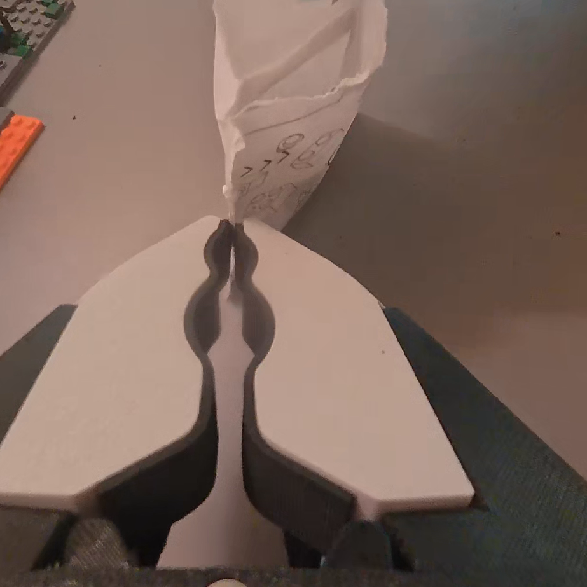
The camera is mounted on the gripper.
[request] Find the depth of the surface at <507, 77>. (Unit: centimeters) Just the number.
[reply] 21.1
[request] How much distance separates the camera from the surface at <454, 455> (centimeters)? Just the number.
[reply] 7.4
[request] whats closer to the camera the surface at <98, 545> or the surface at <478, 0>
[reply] surface at <98, 545>
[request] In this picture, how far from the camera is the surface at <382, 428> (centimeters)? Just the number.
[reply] 7.6
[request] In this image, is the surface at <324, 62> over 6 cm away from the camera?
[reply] yes
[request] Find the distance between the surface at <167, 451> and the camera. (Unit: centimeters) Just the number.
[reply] 6.8
